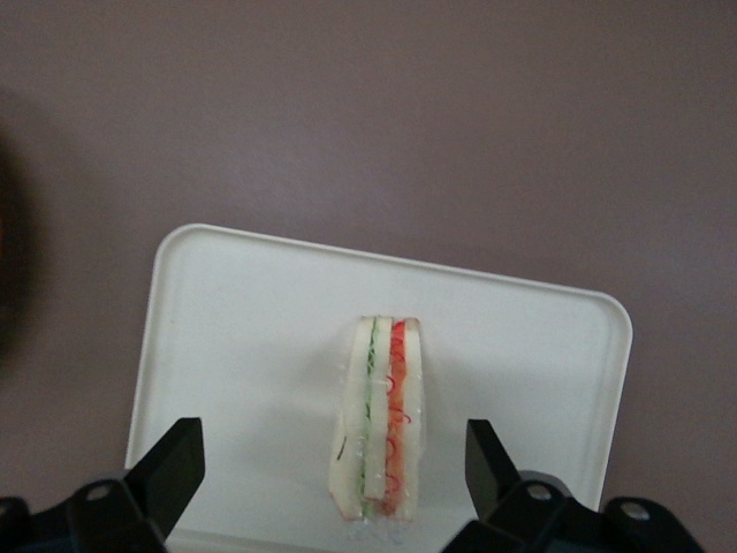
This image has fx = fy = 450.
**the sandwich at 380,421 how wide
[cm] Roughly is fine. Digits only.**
6

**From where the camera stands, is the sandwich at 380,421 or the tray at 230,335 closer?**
sandwich

